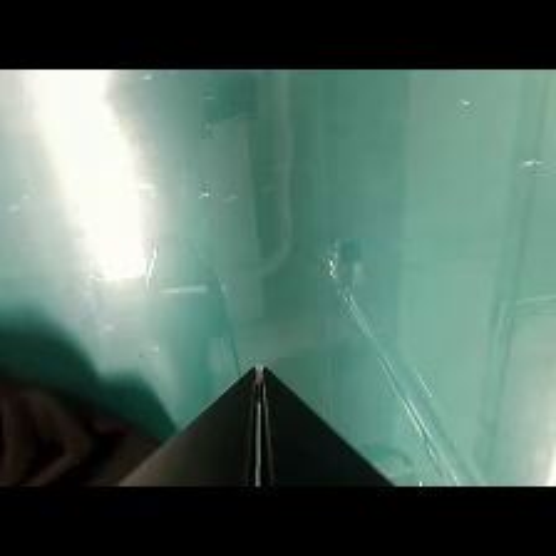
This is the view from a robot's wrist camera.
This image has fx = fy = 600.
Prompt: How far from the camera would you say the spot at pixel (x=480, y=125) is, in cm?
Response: 31.7 cm or so.

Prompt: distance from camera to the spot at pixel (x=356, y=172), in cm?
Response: Its depth is about 32.2 cm.

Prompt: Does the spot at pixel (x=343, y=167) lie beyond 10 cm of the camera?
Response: Yes

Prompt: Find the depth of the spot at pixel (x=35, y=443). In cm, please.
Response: 38.1 cm from the camera.

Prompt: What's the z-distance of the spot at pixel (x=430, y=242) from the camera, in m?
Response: The depth is 0.348 m.

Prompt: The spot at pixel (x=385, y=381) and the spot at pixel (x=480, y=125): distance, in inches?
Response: Best guess: 6.7 in.

